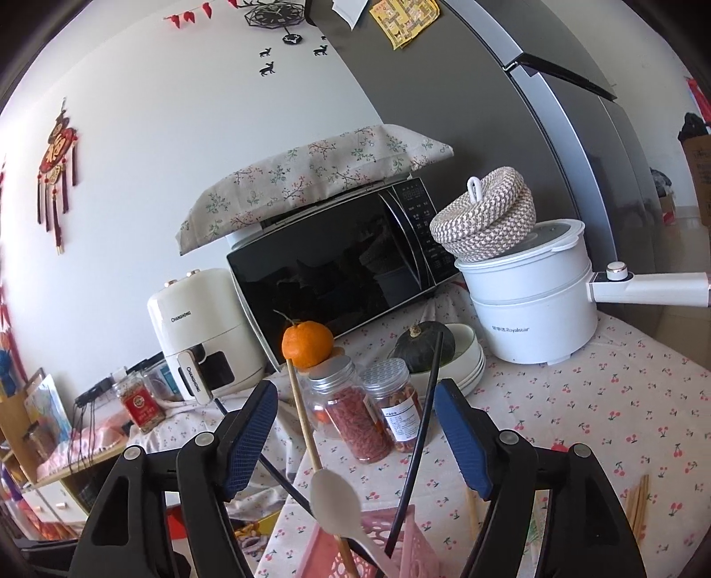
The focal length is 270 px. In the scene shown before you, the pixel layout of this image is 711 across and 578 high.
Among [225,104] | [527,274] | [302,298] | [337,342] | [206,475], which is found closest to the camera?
[206,475]

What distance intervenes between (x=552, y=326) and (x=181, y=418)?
2.439 feet

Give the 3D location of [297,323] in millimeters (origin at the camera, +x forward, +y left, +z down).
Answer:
(430, 96, 16)

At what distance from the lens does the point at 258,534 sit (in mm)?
464

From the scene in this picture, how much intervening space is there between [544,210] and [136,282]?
46.16 inches

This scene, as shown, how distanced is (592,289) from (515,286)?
12.6cm

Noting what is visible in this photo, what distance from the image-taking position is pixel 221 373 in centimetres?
53.8

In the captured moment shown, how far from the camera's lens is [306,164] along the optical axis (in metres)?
0.469

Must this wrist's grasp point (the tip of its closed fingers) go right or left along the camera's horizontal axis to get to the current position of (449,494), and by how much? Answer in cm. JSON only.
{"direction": "right", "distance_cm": 9.7}

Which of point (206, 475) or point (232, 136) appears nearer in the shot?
point (206, 475)

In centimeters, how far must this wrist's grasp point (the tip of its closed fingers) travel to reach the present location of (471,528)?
20.1

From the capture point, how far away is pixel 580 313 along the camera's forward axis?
29.4 cm

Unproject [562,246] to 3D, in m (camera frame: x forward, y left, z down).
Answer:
(0.260, -0.251, -0.082)

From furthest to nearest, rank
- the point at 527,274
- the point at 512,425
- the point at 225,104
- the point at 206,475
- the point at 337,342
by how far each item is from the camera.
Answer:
1. the point at 225,104
2. the point at 337,342
3. the point at 527,274
4. the point at 512,425
5. the point at 206,475

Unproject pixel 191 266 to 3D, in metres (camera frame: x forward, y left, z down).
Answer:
(0.747, 0.527, -0.146)

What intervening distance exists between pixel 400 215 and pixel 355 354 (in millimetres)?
307

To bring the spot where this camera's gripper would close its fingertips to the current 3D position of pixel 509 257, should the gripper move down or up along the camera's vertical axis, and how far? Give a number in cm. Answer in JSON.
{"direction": "up", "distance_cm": 10.8}

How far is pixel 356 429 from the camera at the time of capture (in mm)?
321

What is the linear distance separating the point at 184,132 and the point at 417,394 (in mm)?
1063

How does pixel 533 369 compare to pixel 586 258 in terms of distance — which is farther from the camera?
pixel 533 369

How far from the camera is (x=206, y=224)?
414 mm

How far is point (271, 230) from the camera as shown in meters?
0.492

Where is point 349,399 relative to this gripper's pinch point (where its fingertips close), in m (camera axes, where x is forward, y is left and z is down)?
(0.188, 0.010, 0.067)

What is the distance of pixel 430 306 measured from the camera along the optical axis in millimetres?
627

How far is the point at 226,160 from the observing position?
0.727 m

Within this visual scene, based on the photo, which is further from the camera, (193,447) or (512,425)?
(512,425)

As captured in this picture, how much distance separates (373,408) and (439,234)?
0.246 meters
